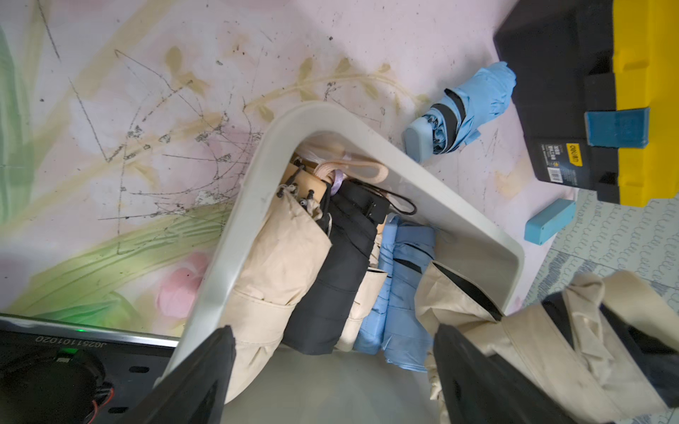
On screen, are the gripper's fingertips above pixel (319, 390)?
Yes.
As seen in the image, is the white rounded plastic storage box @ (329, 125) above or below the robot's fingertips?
Above.
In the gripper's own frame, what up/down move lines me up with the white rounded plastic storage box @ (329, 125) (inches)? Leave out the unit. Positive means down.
-2.7
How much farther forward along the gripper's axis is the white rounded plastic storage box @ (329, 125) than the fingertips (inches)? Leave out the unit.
2.3
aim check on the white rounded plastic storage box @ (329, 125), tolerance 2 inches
No.
